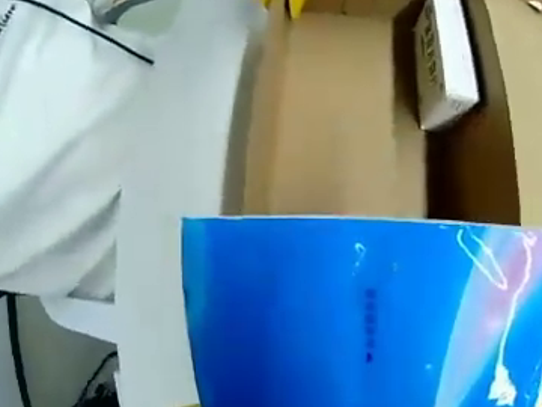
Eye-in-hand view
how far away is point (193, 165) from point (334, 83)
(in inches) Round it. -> 5
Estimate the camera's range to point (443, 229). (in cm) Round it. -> 6
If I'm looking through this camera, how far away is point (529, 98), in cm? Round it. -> 16
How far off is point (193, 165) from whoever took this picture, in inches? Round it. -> 10
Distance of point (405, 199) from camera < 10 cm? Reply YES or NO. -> NO
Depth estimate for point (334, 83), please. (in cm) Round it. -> 26
